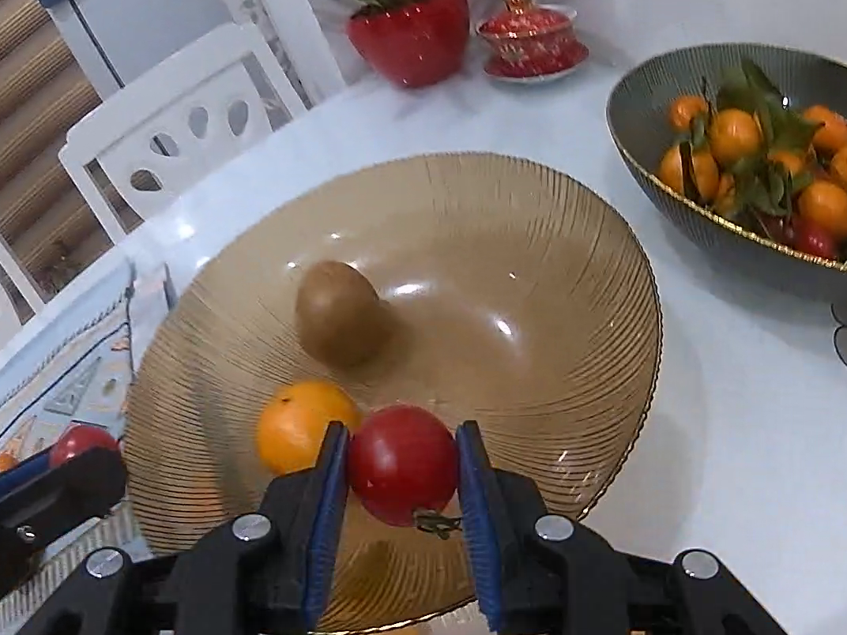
If you stood where the camera is, facing the same way, which way, left or right, would you turn your head to look straight at the dark green bowl located at (818, 284)?
right
Pulling the dark green bowl located at (818, 284) toward the side edge of the photo it's closest to: right or left?
right
